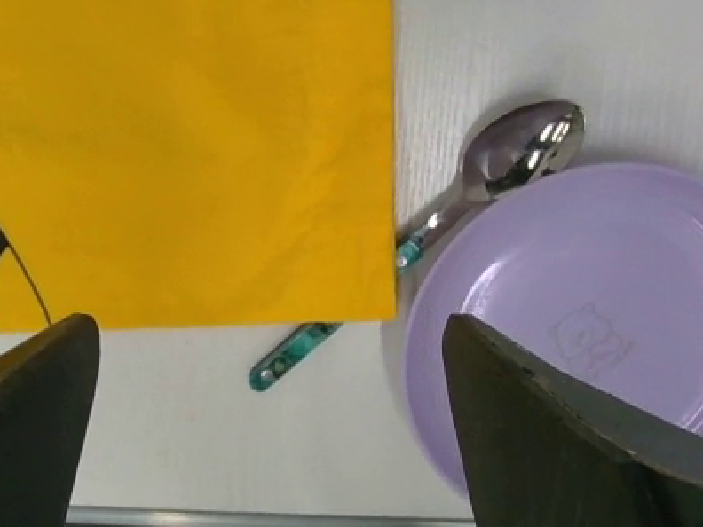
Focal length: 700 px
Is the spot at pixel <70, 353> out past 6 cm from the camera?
Yes
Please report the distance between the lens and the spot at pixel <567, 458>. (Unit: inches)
That's 3.6 in.
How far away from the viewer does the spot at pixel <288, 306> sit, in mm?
Maybe 360 mm.
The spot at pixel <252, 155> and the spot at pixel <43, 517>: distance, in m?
I'd say 0.244 m.
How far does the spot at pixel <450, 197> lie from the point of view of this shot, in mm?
The depth is 355 mm.
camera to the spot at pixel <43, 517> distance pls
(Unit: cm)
Close to 11.3 cm.
